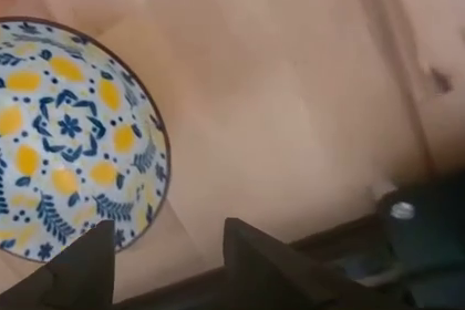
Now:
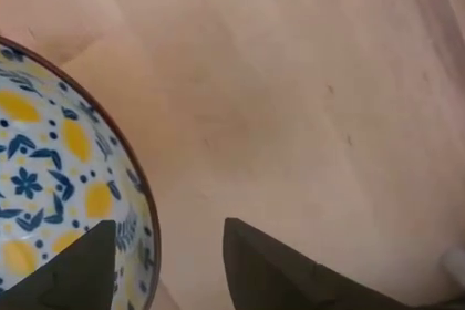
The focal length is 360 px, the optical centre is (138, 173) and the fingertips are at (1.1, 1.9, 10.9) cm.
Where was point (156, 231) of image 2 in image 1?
[168, 156]
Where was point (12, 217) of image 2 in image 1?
[58, 151]
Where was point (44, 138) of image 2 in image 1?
[84, 93]
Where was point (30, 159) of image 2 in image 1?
[73, 108]
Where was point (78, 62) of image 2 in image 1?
[110, 34]
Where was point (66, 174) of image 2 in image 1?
[100, 119]
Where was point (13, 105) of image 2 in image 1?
[63, 68]
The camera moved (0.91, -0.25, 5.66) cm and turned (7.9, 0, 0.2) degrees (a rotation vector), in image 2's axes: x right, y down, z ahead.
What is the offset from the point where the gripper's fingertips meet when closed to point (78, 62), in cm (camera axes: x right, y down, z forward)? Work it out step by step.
Same point in image 1: (110, 34)
Lens distortion: small
Without the rotation = (110, 34) rotated by (-7.9, 0, -0.2) degrees = (111, 89)
Shift in x = 111 - 78 = 33 px
Pixels from centre = 111 - 138 = -27 px
Depth = (focal length × move right - pixels from centre × move ahead) / shift = (360 × 0.91 - (-27) × 5.66) / 33 = (327.6 - (-152.82)) / 33 = 480.42 / 33 = 14.6 cm
Right of the camera = (x - centre x) × depth / focal length = (78 - 138) × 14.6 / 360 = -2.4 cm
Down from the camera = (y - centre y) × depth / focal length = (62 - 173) × 14.6 / 360 = -4.5 cm
From the fingertips = (right, down, depth) - fingertips = (-2.4, -4.5, 14.6) - (1.1, 1.9, 10.9) = (-3.5, -6.4, 3.7) cm
Between the fingers? no
